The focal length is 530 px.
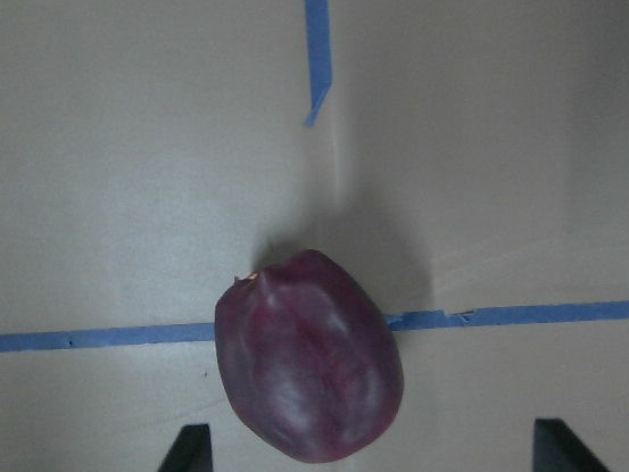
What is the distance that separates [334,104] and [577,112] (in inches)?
4.21

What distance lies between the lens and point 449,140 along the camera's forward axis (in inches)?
9.31

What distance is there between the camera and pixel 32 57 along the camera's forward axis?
0.234m

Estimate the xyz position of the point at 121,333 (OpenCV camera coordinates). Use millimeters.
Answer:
(-98, 50, 270)

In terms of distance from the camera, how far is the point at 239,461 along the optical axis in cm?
29.0

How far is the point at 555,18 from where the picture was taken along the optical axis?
0.724 feet

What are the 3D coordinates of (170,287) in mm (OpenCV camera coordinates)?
(-71, 25, 262)

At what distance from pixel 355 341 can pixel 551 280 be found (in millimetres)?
114

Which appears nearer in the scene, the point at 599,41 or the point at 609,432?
the point at 599,41

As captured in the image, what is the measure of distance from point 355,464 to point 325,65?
20.8 cm

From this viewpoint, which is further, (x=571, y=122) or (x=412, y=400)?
(x=412, y=400)

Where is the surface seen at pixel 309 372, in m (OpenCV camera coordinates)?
(-0.002, 0.052, 0.199)

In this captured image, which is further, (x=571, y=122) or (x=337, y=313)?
(x=571, y=122)

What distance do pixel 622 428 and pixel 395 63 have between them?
225 mm

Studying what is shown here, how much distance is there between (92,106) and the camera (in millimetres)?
239

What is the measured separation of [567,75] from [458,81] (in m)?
0.047

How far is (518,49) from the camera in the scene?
225 millimetres

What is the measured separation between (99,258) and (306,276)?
11.3cm

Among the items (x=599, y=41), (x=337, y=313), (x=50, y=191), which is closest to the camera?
(x=337, y=313)

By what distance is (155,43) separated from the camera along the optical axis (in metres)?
0.230

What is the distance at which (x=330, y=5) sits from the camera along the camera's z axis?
223mm

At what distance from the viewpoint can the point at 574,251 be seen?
24.9 centimetres

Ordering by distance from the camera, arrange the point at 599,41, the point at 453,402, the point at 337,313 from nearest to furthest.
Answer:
1. the point at 337,313
2. the point at 599,41
3. the point at 453,402
